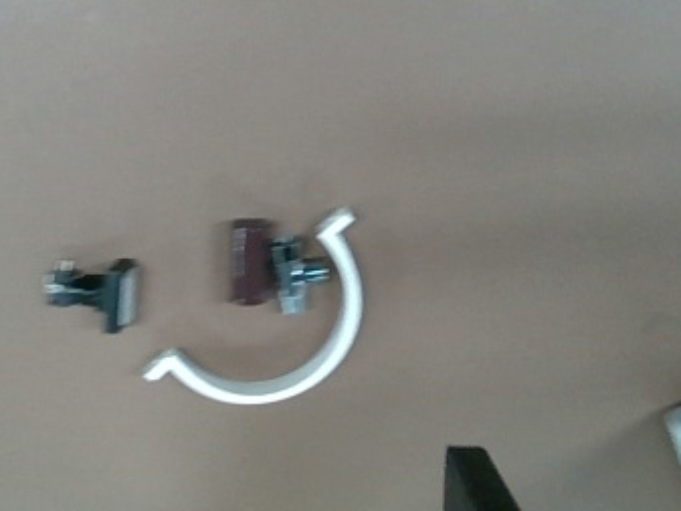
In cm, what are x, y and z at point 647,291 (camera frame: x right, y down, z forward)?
(24.3, 2.8, 65.3)

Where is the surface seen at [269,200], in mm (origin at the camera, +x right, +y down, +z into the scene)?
(-54, -42, 590)

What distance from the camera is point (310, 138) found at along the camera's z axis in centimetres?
58.0

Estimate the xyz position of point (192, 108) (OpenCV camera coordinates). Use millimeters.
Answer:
(-108, -108, 562)

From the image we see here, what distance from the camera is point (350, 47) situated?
1.852ft

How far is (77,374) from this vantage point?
61.0 centimetres

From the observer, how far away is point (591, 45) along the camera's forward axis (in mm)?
588

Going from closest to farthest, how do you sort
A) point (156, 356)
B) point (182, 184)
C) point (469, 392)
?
point (182, 184) → point (156, 356) → point (469, 392)

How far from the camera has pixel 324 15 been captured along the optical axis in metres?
0.555

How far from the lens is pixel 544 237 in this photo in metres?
0.628

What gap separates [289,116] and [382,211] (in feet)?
0.335

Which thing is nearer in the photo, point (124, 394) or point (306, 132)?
point (306, 132)

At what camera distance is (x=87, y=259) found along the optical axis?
0.584 m

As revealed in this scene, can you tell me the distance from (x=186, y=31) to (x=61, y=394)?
30.2 centimetres

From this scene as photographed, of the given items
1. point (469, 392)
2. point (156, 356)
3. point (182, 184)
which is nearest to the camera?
point (182, 184)

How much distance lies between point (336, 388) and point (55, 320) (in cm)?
22.9

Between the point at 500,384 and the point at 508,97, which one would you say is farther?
the point at 500,384

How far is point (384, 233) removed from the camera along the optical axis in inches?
23.98

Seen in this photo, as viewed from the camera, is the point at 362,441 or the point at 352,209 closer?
the point at 352,209

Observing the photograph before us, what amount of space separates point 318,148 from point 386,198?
66 mm

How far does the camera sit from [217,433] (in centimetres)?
64.0

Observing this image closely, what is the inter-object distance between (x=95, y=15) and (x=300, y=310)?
265 mm
